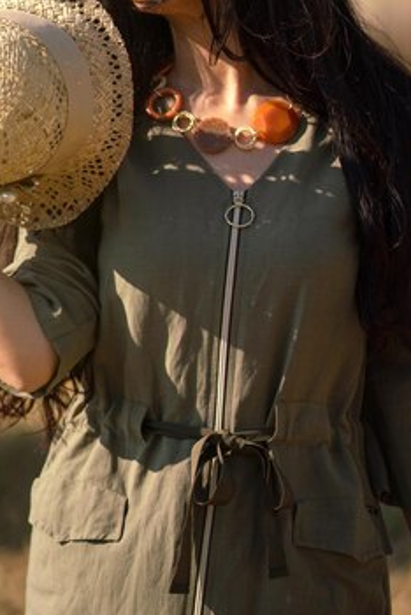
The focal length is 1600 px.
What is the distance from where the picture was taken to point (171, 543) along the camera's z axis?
186cm

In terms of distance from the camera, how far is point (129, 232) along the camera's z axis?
190 cm

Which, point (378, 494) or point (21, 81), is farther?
point (378, 494)

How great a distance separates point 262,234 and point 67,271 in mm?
246

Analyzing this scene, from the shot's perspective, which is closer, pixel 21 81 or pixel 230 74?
pixel 21 81

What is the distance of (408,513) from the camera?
2026 mm

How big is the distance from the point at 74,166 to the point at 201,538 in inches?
17.9

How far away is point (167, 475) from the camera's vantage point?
1.87m

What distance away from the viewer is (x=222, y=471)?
6.01ft

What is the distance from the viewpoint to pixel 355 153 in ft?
6.18

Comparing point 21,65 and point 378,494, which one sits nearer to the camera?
point 21,65

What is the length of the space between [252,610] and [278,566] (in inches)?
2.4

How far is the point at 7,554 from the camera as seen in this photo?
4146 mm

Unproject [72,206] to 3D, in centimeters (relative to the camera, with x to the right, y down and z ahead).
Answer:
(-15, -12, 186)

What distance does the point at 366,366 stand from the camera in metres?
2.01

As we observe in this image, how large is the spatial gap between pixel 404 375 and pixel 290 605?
0.32 m

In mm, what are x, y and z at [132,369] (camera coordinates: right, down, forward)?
(-87, 74, 1910)

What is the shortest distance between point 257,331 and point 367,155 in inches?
9.7

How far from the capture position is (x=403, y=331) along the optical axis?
190 centimetres

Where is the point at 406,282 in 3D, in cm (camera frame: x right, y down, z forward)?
(24, -3, 189)

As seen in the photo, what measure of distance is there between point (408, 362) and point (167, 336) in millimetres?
308
